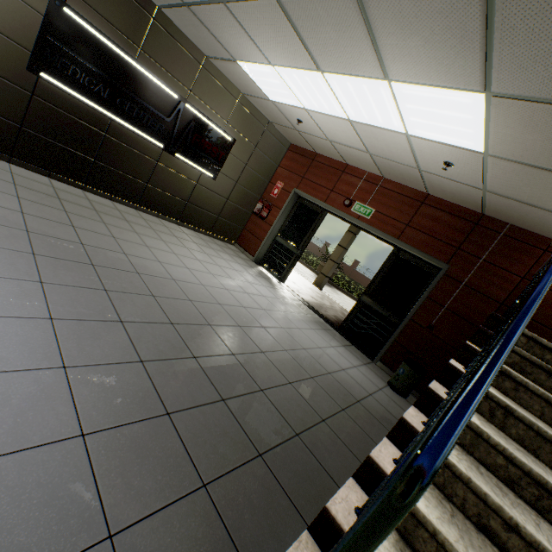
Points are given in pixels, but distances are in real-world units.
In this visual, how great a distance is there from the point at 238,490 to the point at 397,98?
13.1ft

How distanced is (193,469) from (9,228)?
116 inches

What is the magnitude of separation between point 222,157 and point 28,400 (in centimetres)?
611

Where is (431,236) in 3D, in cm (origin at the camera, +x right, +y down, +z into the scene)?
(293, -74, 519)

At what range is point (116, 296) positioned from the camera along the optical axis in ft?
8.91

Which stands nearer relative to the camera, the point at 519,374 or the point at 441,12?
the point at 441,12

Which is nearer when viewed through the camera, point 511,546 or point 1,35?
point 511,546

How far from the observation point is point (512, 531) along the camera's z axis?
1.28 meters

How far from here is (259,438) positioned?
2.08 m

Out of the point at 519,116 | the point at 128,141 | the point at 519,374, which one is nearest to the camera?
the point at 519,374

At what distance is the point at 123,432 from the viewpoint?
157 cm

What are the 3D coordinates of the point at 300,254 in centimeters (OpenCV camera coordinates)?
(64, -57, 714)

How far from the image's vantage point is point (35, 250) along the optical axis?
8.73ft

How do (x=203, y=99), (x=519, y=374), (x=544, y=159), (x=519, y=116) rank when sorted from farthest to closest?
(x=203, y=99) → (x=544, y=159) → (x=519, y=116) → (x=519, y=374)

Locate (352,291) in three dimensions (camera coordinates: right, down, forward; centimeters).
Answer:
(528, 110, 1908)

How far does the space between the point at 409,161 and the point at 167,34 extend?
4632 mm

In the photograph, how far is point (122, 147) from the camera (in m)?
5.17

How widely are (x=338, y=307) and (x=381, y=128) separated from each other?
5.44 meters

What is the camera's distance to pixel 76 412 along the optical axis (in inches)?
60.2

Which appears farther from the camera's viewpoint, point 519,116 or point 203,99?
point 203,99

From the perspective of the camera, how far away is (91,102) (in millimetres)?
4523

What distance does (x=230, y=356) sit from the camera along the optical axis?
9.38ft

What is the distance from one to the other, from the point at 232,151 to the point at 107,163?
2728mm
